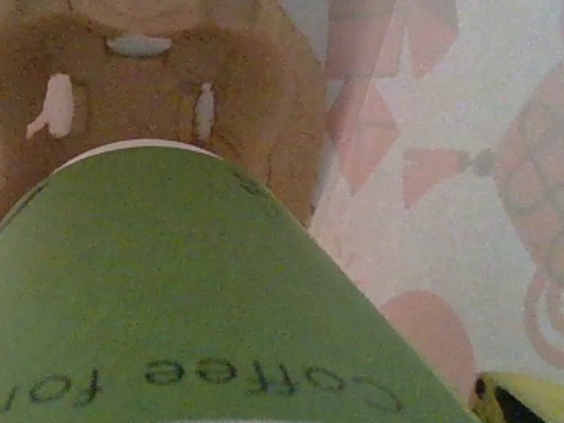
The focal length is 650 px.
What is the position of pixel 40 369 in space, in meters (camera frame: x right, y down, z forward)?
(-0.022, 0.014, 0.057)

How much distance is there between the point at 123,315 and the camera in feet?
0.208

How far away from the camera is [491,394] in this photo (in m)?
0.094

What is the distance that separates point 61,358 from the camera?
5.8 cm

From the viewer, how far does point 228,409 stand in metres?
0.051

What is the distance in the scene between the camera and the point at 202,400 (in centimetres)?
5.2

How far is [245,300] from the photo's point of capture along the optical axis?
67 millimetres

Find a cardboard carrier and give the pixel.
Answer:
(128,79)

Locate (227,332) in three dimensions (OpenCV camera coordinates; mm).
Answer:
(-5, 11, 61)

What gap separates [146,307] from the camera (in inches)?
2.53

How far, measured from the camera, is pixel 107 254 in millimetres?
76

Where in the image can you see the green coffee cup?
(161, 325)
